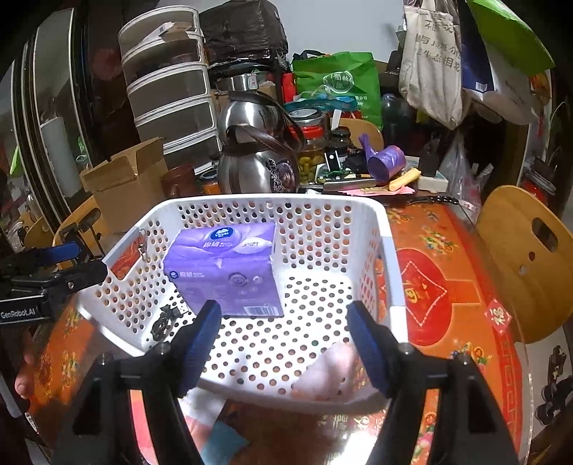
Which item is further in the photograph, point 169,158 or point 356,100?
point 356,100

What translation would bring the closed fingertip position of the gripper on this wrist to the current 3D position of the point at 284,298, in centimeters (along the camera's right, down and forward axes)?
(-0.1, 3.2, 14.2)

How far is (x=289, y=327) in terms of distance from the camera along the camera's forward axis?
0.792ft

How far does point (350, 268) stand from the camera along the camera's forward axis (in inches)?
10.97

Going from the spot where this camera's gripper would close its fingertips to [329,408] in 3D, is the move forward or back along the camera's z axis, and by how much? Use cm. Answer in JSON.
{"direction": "back", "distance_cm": 4.6}

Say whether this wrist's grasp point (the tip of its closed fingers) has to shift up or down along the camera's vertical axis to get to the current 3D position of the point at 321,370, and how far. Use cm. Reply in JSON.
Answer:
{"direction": "down", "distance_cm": 8.2}

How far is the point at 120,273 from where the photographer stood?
217mm

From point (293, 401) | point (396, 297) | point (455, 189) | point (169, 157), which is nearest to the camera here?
point (293, 401)

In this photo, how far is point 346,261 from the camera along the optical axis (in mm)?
277

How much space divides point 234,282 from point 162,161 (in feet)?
1.39

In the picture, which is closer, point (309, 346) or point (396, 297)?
point (396, 297)

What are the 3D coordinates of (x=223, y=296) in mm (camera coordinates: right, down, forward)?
(-63, 54, 217)

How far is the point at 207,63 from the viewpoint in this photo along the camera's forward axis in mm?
686

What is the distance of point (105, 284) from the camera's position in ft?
0.63

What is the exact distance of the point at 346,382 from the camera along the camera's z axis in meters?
0.18

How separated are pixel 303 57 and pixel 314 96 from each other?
354mm

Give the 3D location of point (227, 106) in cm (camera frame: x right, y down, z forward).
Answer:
(-10.0, -24.3, 32.3)

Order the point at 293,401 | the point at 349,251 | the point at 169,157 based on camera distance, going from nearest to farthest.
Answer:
the point at 293,401 < the point at 349,251 < the point at 169,157

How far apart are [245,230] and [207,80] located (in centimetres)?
51.4

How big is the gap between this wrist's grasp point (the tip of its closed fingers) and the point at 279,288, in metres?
0.10

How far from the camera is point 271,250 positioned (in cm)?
19.9

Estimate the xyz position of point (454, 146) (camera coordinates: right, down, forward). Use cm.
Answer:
(56.2, -32.2, 50.6)

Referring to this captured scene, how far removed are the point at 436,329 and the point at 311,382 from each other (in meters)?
0.17

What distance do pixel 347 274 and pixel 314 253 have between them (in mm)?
54

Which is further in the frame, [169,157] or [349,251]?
[169,157]

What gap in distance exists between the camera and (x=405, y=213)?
0.40 meters

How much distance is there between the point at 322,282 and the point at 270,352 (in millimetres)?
115
